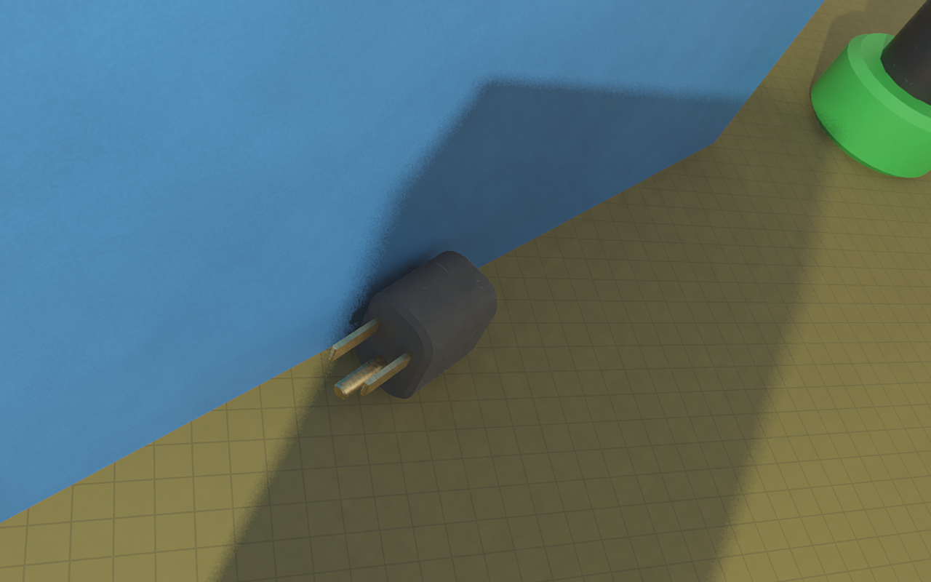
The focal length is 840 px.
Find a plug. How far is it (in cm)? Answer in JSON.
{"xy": [418, 327], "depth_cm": 21.7}
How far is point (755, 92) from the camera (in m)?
0.41
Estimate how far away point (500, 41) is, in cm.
17.4
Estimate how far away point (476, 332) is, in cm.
23.7
